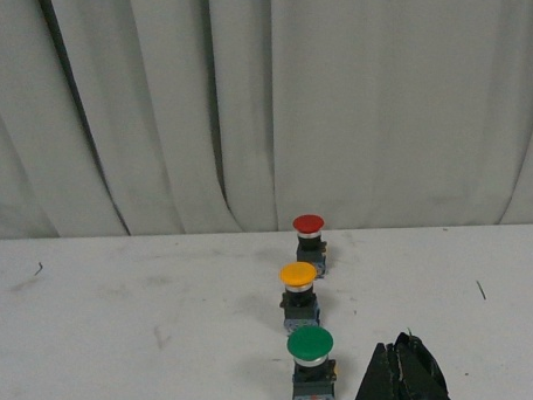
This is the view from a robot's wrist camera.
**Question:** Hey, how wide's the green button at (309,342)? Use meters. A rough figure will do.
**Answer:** roughly 0.04 m

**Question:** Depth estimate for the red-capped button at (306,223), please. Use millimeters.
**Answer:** Somewhere near 568 mm.

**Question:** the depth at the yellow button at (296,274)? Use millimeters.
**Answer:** The camera is 469 mm from the yellow button at (296,274).

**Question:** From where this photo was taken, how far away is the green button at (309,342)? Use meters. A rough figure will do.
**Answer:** About 0.38 m from the camera.

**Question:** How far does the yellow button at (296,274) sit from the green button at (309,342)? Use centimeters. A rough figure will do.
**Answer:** It comes to 10 cm.

